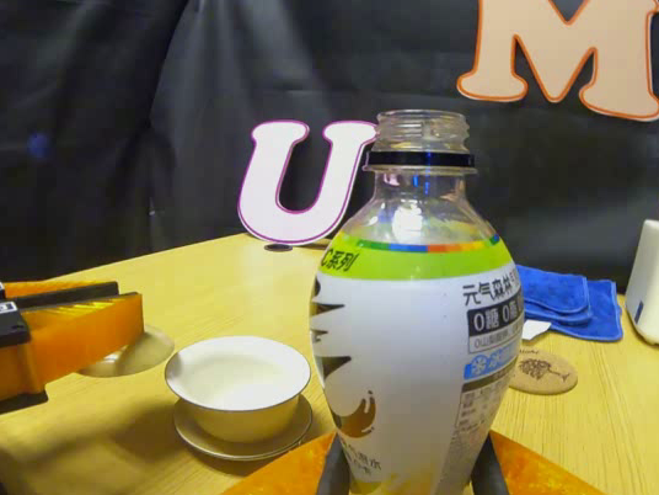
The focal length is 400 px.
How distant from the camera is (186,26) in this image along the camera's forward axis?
83.7cm

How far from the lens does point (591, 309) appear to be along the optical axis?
452 millimetres

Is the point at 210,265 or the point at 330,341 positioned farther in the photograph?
the point at 210,265

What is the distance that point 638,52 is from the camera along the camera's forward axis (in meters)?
0.44

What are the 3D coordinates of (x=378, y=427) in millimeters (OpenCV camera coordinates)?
(10, 52, 89)

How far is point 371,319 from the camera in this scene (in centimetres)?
8.3

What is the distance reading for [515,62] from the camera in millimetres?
562

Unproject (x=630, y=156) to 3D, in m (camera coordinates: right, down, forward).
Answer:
(0.492, -0.186, 0.501)

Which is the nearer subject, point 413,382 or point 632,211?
point 413,382

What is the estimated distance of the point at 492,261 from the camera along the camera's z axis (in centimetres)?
8.5

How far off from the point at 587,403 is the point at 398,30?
738 mm

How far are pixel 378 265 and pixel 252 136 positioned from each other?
0.83m

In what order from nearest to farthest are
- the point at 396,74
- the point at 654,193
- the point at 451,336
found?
1. the point at 451,336
2. the point at 654,193
3. the point at 396,74

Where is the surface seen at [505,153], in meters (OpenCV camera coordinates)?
(0.300, -0.192, 0.617)

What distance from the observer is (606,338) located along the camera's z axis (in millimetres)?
382

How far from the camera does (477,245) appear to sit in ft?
0.28

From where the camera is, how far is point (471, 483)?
0.10 meters

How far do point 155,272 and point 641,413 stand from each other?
74.6 centimetres

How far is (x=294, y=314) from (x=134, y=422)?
250mm

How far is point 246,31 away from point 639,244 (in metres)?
0.98

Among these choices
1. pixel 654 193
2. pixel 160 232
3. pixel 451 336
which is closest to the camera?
pixel 451 336

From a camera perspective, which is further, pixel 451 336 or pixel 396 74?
pixel 396 74

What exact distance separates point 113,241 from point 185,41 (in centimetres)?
59.2
